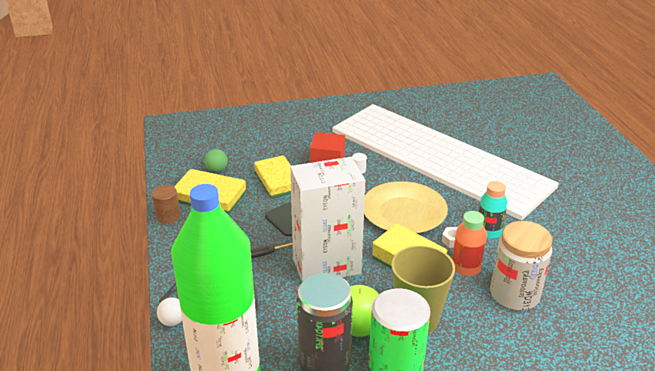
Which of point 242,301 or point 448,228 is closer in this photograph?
point 242,301

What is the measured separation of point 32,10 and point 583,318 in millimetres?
3545

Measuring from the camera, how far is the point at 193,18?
159.46 inches

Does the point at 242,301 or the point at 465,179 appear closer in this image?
the point at 242,301

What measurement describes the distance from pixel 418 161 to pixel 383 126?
141 millimetres

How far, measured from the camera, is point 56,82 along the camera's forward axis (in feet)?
11.185

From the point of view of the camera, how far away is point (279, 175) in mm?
1278

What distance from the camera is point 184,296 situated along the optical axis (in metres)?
0.794

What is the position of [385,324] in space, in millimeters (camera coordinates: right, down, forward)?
(71, 171, 871)

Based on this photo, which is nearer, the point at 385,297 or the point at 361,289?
the point at 385,297

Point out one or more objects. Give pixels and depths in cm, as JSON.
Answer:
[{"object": "cylinder", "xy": [360, 161], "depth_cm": 131.0}, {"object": "jar", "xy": [521, 265], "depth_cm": 98.3}]

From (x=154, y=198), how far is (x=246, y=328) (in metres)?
0.418

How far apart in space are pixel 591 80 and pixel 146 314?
7.914ft

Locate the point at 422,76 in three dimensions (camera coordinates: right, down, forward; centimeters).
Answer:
(46.6, -53.8, 347.2)

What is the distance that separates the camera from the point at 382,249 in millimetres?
1102

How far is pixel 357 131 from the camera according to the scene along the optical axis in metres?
1.416

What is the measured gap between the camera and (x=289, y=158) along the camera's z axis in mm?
1366

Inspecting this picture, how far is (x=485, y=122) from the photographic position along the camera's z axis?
58.28 inches
